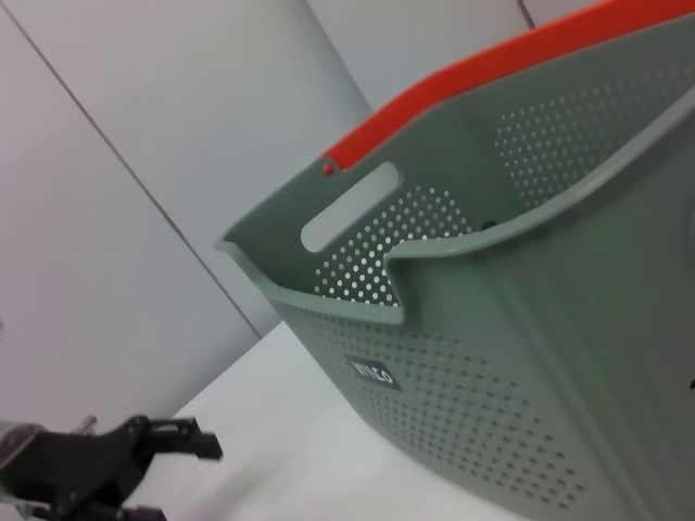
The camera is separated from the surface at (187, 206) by 0.855 metres.
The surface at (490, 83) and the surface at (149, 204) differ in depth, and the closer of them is the surface at (490, 83).
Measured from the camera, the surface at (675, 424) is 0.254 metres away.
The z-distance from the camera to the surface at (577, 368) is 0.240 metres.
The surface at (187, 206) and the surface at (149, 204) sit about 0.048 metres from each other.
